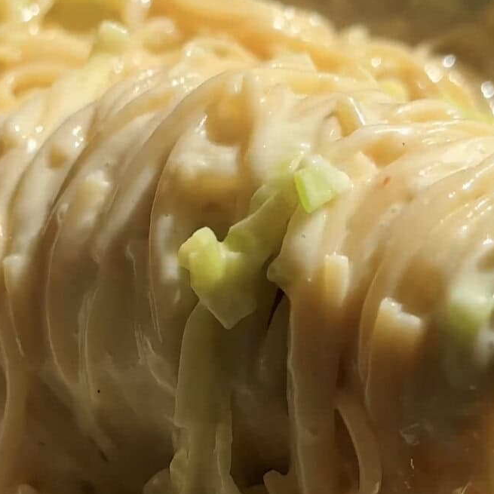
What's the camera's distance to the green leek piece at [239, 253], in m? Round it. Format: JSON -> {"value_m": 0.34}
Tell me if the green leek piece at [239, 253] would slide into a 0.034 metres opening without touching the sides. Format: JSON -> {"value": true}
